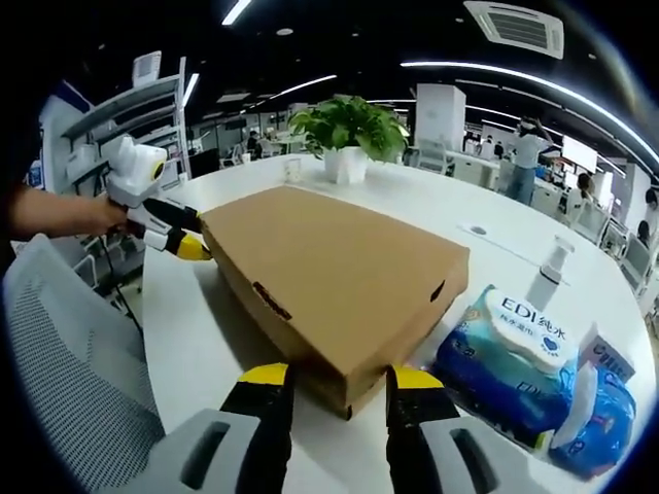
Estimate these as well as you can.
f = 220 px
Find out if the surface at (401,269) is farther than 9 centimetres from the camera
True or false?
True
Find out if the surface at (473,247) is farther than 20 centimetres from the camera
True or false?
True
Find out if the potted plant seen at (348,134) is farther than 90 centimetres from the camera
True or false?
False
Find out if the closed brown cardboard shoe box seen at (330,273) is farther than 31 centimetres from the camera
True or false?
False
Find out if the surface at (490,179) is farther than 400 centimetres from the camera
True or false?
False
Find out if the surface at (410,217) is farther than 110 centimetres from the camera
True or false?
False
